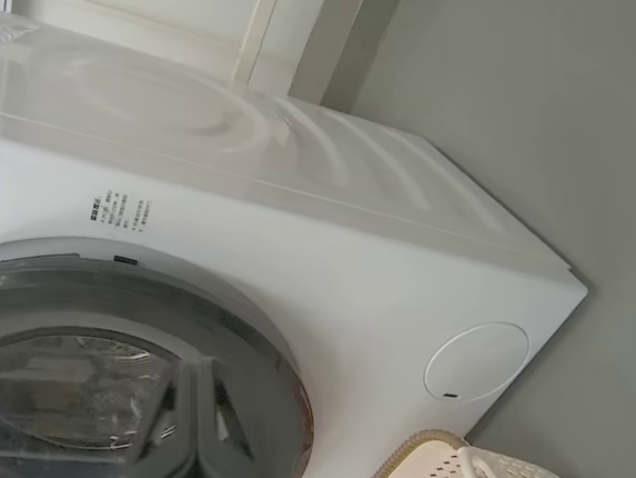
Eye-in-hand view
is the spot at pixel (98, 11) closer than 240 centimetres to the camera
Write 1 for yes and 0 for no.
1
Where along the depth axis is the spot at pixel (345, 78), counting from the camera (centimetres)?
128.3 centimetres
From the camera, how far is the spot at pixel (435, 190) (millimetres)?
707 millimetres
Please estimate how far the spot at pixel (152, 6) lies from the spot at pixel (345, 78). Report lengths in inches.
17.7 inches
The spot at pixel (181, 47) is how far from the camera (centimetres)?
127.6 centimetres
